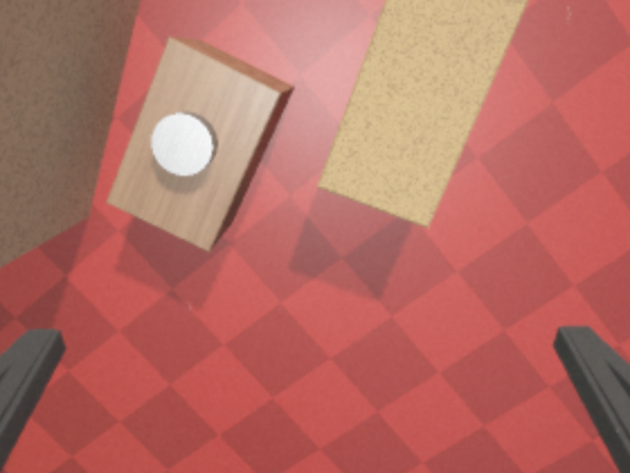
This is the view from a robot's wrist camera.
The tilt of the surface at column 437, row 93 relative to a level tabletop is 0°.
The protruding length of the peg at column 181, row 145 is 0.007 m.
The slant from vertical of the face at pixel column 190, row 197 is 90°.
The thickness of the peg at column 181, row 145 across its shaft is 0.020 m.
